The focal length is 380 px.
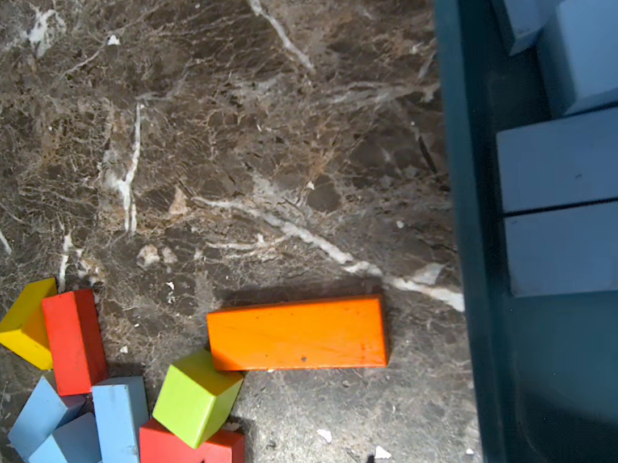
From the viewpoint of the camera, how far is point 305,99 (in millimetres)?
193

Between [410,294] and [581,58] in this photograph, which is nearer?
[581,58]

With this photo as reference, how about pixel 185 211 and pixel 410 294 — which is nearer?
pixel 410 294

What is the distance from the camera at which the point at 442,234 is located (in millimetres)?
174

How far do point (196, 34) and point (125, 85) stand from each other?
0.053 meters

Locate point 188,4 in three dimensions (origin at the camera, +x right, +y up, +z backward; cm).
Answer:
(-6.7, 11.4, -21.4)

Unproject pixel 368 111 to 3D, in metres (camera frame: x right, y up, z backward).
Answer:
(0.026, 0.051, -0.184)

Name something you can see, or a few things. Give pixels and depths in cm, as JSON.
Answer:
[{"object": "tray", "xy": [564, 446], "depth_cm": 15.5}, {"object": "blue blocks", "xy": [606, 170], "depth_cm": 14.2}]

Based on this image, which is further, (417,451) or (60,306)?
(60,306)

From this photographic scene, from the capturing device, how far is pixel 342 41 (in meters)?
0.188

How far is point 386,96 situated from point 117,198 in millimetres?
164

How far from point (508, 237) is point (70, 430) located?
0.842 ft

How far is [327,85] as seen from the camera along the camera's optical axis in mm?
190

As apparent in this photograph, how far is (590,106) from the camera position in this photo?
143 mm

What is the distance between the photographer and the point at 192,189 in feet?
0.696

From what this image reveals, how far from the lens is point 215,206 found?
0.680 feet

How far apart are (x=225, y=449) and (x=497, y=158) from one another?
180 mm

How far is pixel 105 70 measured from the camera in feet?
0.757
